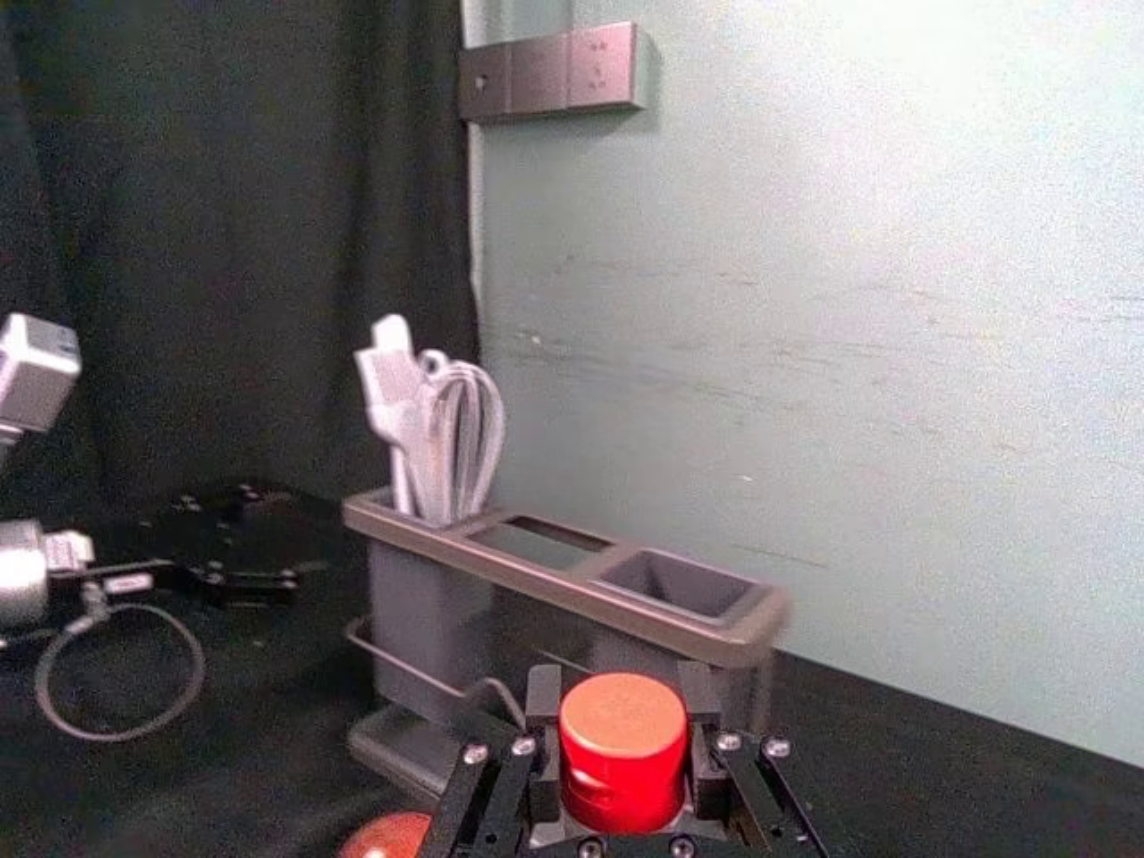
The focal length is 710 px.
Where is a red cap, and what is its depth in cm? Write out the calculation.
Location: (621, 719)
Opposite edges: (563, 753), (685, 753)
Apparent span = 685 − 563 = 122 px
Physical span ≈ 2.3 cm
Distance from the camera = focal length × physical span / apparent span = 710 × 2.3 / 122 = 13.4 cm
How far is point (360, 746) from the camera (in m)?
0.409
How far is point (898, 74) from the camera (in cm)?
68.7
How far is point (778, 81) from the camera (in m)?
0.746
